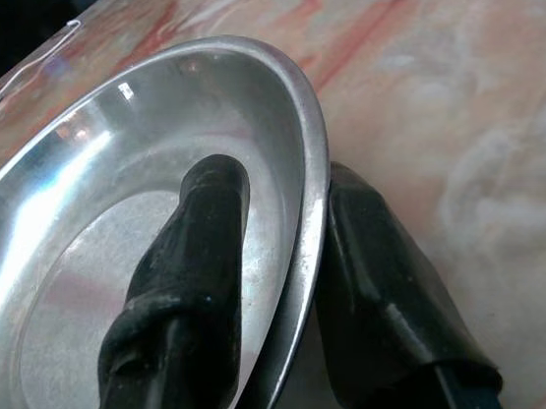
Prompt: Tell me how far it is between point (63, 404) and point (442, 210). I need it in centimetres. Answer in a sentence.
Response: As the crow flies, point (63, 404) to point (442, 210) is 13.8 centimetres.

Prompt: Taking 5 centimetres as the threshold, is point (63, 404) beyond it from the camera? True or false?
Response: True.

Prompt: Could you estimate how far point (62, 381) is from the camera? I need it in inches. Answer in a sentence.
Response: The z-distance from the camera to point (62, 381) is 5.4 inches.

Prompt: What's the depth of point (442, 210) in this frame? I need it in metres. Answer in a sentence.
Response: Point (442, 210) sits 0.117 metres from the camera.

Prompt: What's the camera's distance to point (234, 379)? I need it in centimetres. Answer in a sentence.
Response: The camera sees point (234, 379) at a depth of 6.4 centimetres.

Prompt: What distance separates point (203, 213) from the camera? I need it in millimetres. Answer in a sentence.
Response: The camera is separated from point (203, 213) by 70 millimetres.

